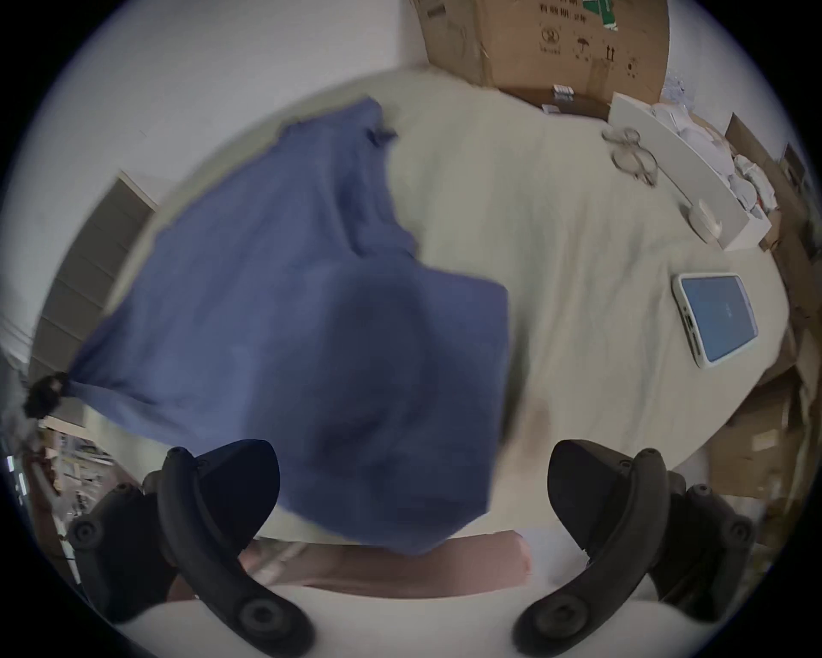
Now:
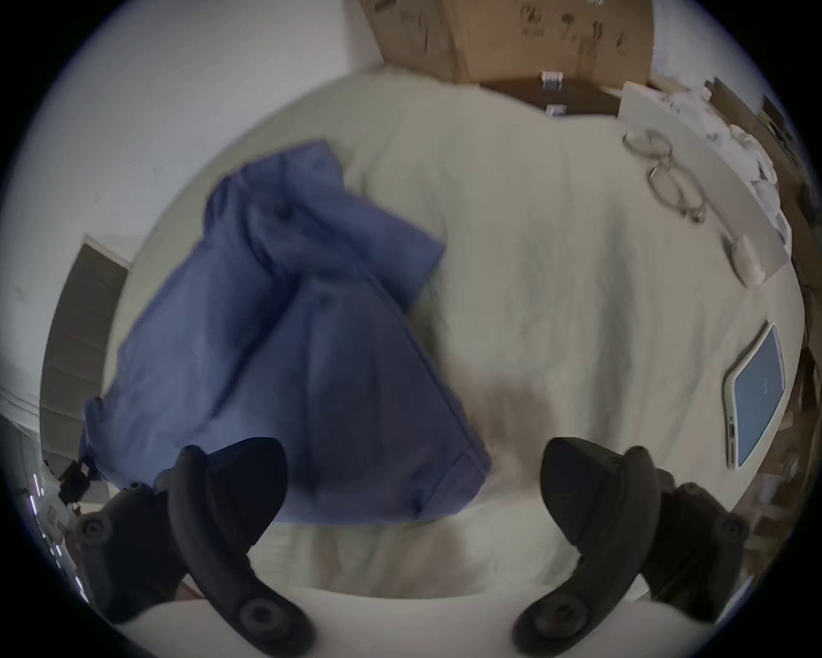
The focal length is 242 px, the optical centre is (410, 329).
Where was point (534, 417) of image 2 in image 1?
[473, 254]
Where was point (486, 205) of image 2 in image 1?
[464, 151]
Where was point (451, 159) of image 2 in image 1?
[449, 129]
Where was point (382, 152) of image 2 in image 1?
[402, 122]
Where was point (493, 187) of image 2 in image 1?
[473, 144]
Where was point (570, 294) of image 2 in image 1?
[512, 195]
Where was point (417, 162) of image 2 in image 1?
[425, 129]
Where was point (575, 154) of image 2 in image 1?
[547, 134]
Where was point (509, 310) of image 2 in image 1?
[464, 198]
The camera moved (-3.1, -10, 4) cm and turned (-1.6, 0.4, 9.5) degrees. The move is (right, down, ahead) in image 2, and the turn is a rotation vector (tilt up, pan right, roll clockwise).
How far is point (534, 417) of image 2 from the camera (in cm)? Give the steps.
Match in image 1: (473, 254)
Lens distortion: too large to triangulate
Depth: about 10.4 cm
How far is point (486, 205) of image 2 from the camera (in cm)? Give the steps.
Match in image 1: (464, 151)
Lens distortion: too large to triangulate
Depth: about 14.8 cm
